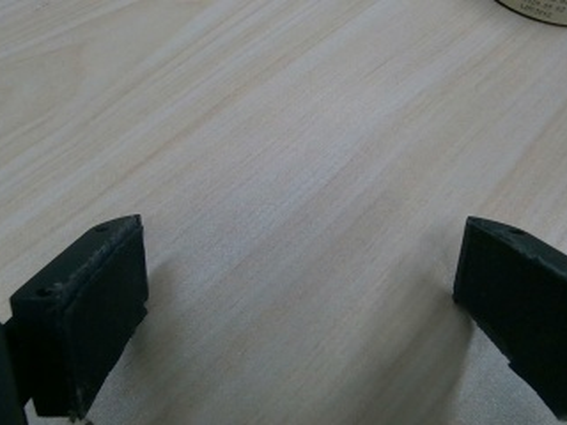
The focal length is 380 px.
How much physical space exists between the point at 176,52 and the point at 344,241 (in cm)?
9.9

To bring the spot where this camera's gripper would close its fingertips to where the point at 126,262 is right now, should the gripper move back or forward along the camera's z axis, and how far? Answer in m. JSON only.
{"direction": "back", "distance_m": 0.034}

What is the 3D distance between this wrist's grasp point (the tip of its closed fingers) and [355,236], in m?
0.02

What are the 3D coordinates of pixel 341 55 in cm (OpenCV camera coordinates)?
(2.2, -6.1, 15.0)

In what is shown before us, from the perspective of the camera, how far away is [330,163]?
126 millimetres

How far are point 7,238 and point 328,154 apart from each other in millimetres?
102

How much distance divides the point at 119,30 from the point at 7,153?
0.07 metres

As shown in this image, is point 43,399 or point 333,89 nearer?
point 43,399

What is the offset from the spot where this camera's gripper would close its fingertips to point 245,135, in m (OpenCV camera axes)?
(-0.018, -0.033, 0.017)

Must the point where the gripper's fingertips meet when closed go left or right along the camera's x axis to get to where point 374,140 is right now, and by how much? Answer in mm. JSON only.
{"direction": "right", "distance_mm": 25}

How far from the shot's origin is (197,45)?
0.492 feet

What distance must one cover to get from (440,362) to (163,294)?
75mm

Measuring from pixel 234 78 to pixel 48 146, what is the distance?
69 millimetres

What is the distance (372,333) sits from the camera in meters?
0.10

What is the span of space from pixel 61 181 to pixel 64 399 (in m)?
0.08

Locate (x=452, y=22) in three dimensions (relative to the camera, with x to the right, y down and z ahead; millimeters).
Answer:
(70, -79, 161)

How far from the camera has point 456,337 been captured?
4.03 inches

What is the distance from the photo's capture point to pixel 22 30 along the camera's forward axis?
0.15 metres

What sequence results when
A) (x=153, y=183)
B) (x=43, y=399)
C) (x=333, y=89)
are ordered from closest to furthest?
(x=43, y=399)
(x=153, y=183)
(x=333, y=89)

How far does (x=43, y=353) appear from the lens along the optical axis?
0.06 metres

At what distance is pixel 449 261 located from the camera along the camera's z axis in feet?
0.37

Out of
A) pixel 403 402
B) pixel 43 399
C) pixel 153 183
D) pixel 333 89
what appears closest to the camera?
pixel 43 399

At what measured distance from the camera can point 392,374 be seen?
0.10m

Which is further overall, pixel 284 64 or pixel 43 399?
pixel 284 64

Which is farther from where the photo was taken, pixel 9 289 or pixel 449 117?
pixel 449 117

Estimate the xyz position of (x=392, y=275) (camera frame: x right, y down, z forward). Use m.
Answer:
(0.031, 0.018, 0.109)

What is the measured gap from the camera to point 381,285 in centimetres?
10.8
